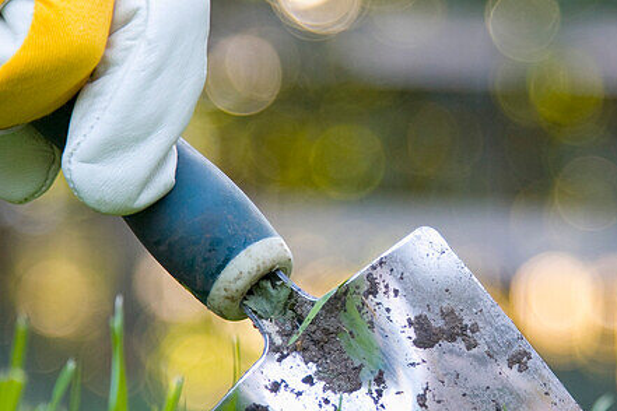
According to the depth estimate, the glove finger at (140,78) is 484 millimetres from the camera.
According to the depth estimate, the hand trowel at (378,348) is 520 millimetres from the camera.
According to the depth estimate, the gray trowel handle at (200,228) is 500 millimetres from the camera.
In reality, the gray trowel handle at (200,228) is 36 millimetres wide.
